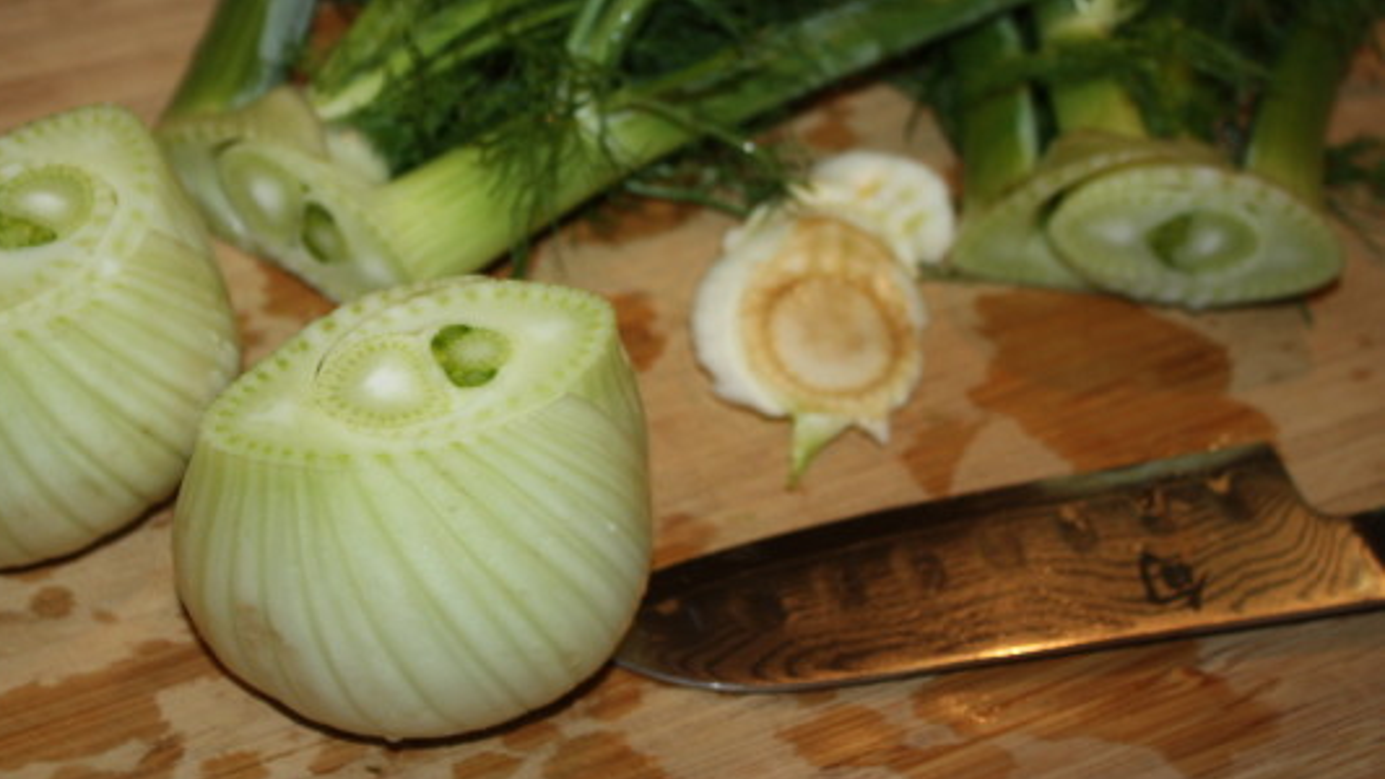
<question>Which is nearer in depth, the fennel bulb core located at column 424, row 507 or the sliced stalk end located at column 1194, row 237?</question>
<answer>the fennel bulb core</answer>
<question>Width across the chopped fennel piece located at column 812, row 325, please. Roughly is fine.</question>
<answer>48 millimeters</answer>
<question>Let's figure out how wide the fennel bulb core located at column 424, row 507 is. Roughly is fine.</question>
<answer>88 millimeters</answer>
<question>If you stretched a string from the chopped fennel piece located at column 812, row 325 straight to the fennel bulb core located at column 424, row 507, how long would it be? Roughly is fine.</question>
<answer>119 millimeters</answer>
